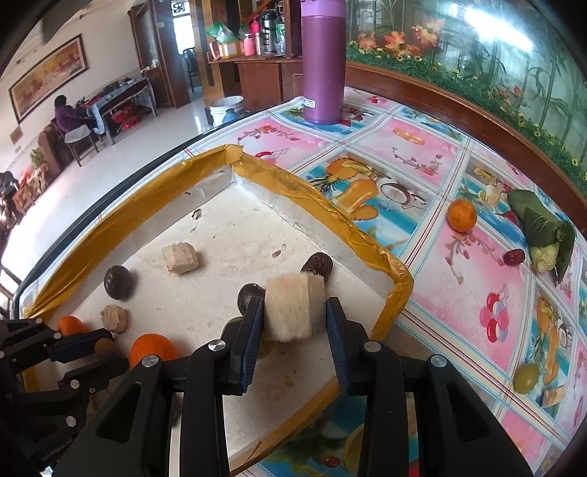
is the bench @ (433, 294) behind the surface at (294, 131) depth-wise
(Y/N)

N.

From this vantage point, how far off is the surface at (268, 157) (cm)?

~25.2 cm.

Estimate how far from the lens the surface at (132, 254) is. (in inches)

~6.6 in.

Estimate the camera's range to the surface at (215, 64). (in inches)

~54.0 in.

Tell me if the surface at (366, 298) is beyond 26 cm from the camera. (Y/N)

N.

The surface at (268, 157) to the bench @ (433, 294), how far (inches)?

~8.8 in.

